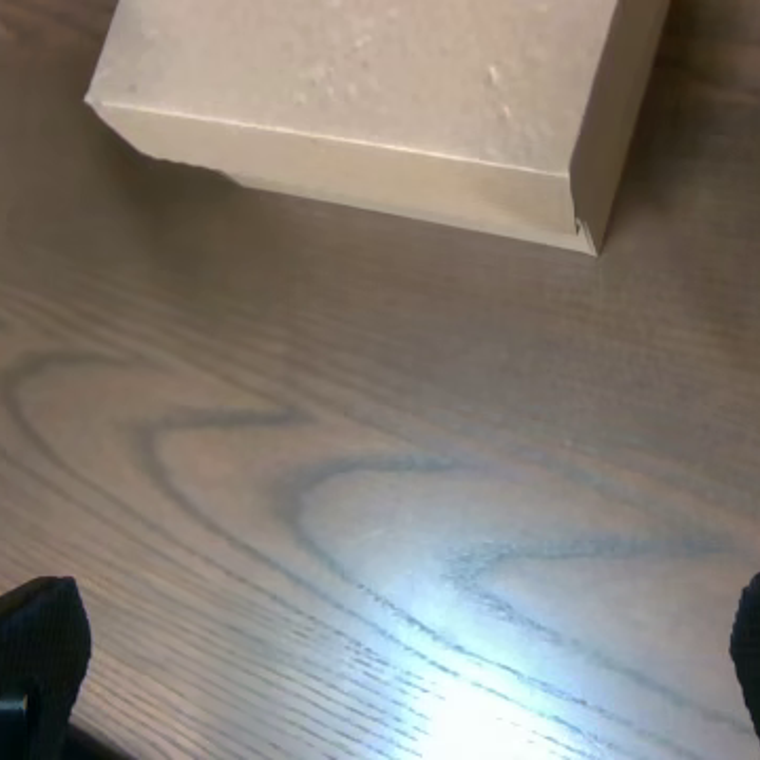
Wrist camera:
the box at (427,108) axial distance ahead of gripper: 0.162 m
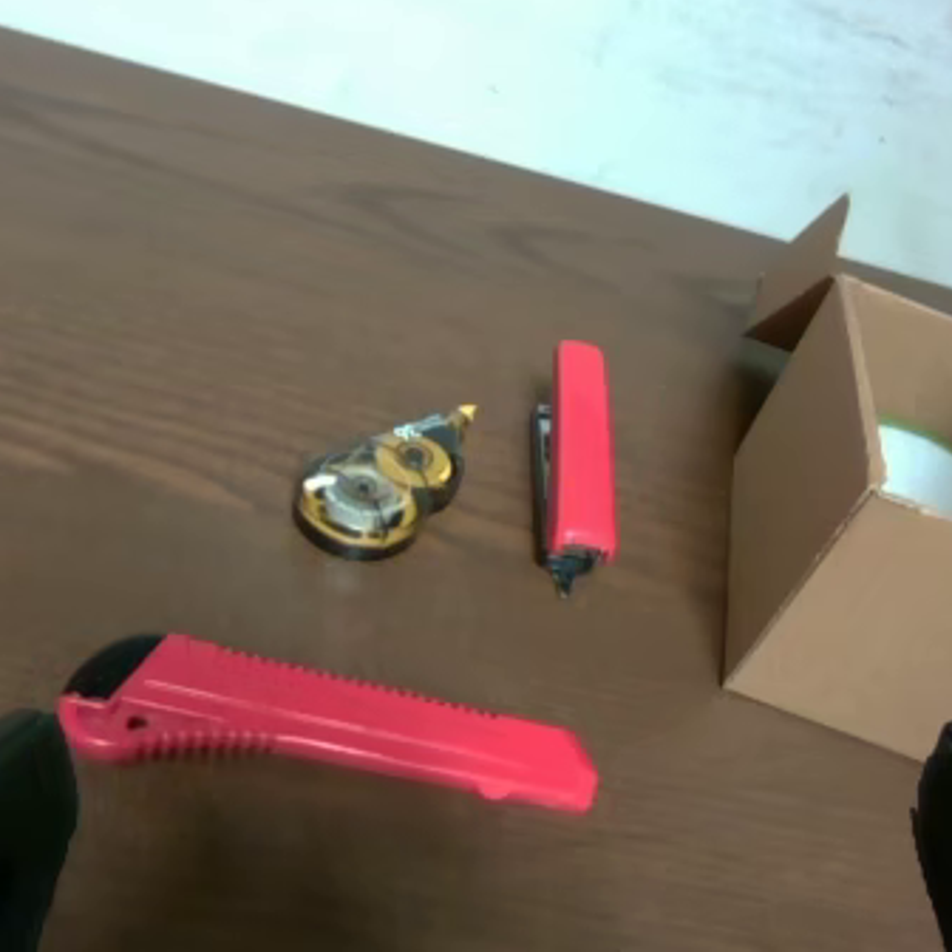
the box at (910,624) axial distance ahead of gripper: 0.152 m
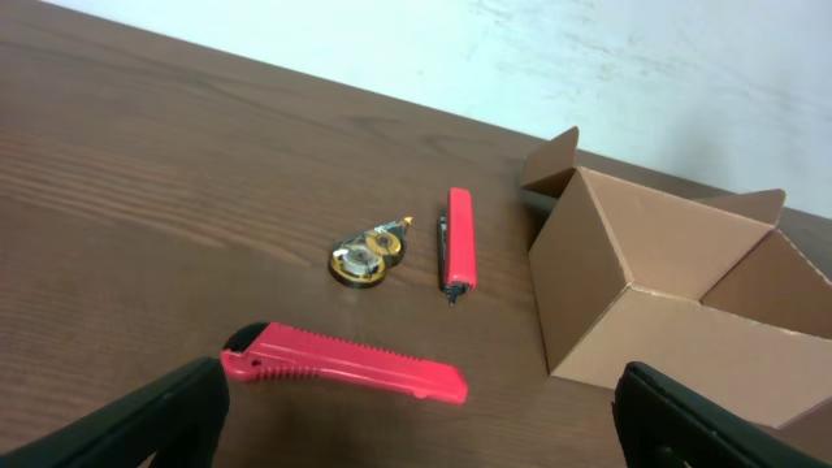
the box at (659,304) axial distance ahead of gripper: 0.135 m
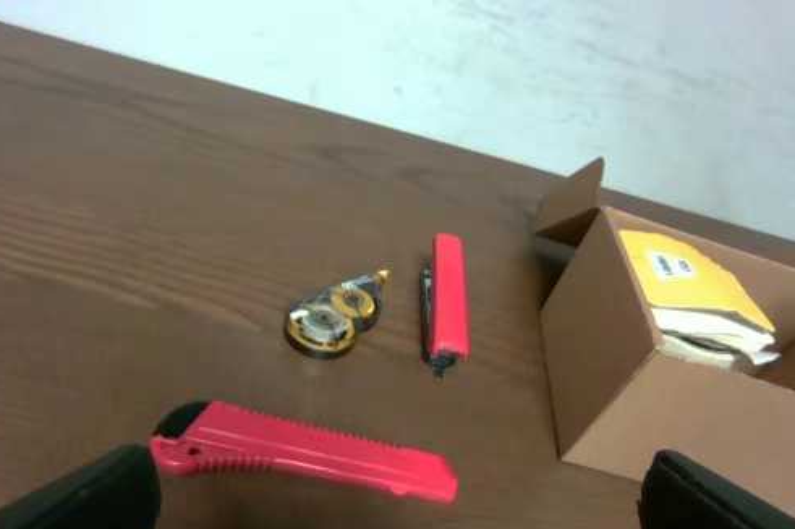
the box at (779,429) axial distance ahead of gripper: 0.132 m
